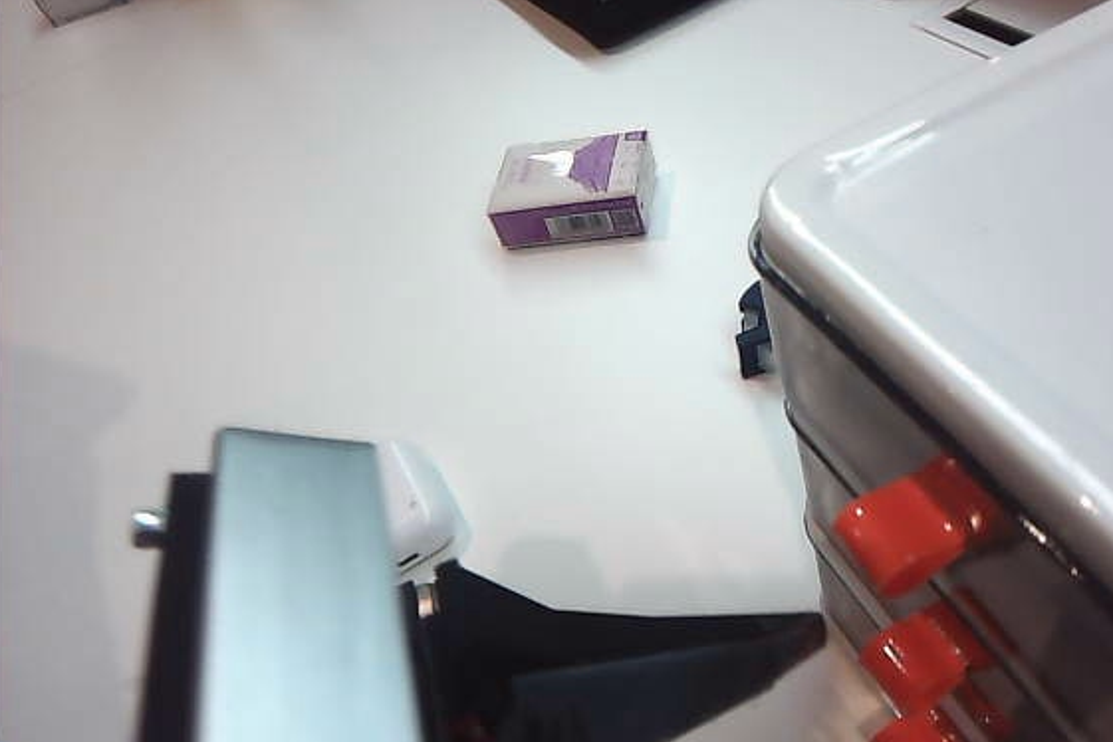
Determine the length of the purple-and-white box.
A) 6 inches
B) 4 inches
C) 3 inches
C
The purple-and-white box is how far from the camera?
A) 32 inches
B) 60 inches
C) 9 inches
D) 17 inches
D
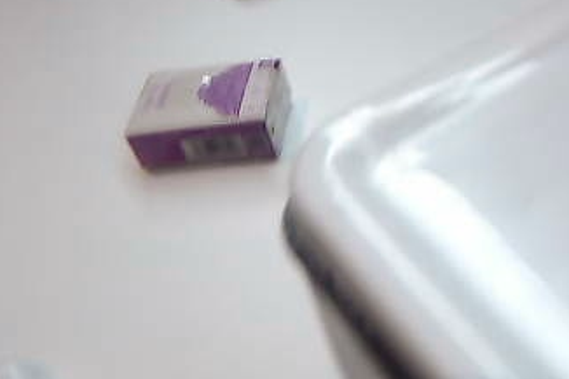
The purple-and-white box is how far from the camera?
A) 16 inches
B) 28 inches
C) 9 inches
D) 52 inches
A
